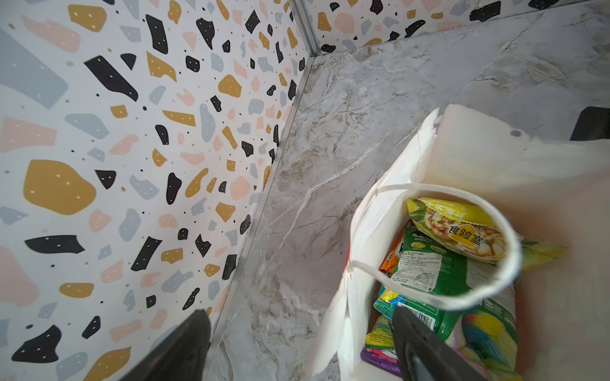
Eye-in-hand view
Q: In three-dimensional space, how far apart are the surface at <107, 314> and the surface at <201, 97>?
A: 14.3 inches
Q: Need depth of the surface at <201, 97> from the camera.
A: 15.7 inches
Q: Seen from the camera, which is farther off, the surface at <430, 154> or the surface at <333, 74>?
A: the surface at <333, 74>
